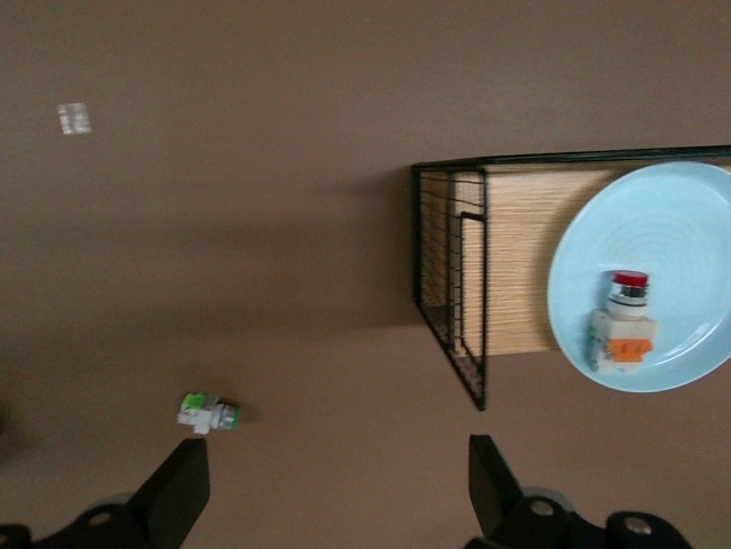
Query: Based on this wrist cam shot, is the plate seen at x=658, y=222 left of where the TCP is now? True or false?
Result: false
Query: how far is the plate in front of gripper along the direction its pointing
Report lengths in metres. Number only.
Result: 0.186
Query: Where is the plate vertically relative to where my hand is pointing, in the wrist camera image in metres? Number only. Use signs: + is up.
Result: 0.091
